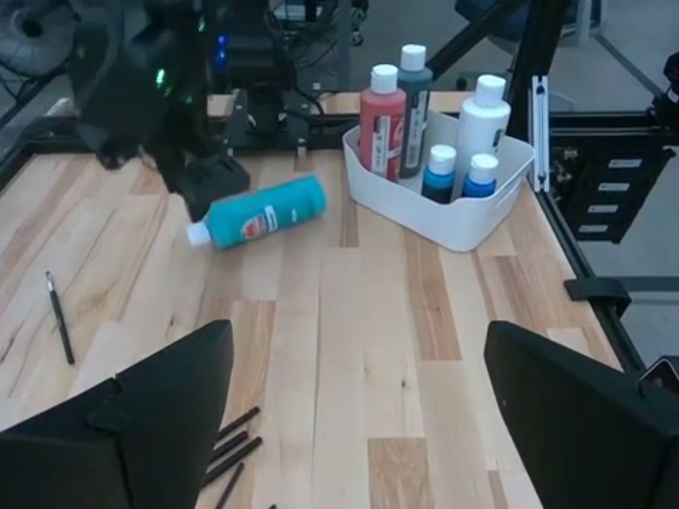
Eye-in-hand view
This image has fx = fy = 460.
Q: Is the white bottle at pixel (482, 119) closer to the left or right edge of the photo? Return JSON.
A: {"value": "right"}
Q: Which way should I push the red bottle at pixel (383, 99) to get it farther from the teal paint bottle at pixel (249, 215): right or left, from the camera's view? Return JSON.
A: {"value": "right"}
Q: If the camera rolled a full turn around its lens axis, which side of the image would the white bottle at pixel (482, 119) be on, left or right? Return JSON.
A: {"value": "right"}
Q: A curtain is raised over the photo from its bottom edge. Which of the teal paint bottle at pixel (249, 215) or the red bottle at pixel (383, 99) gets covered first? Return JSON.
A: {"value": "the teal paint bottle"}
Q: If I draw an arrow from the teal paint bottle at pixel (249, 215) to the gripper, does it point left or right? Return JSON.
A: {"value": "right"}
